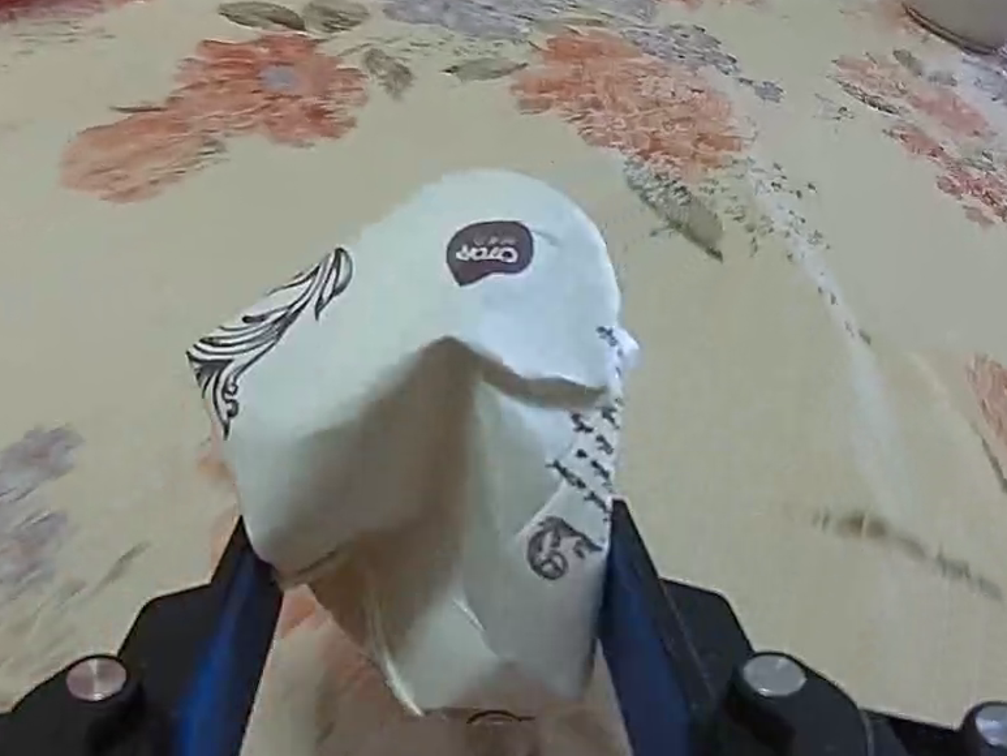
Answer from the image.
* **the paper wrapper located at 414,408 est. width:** 2.1 inches
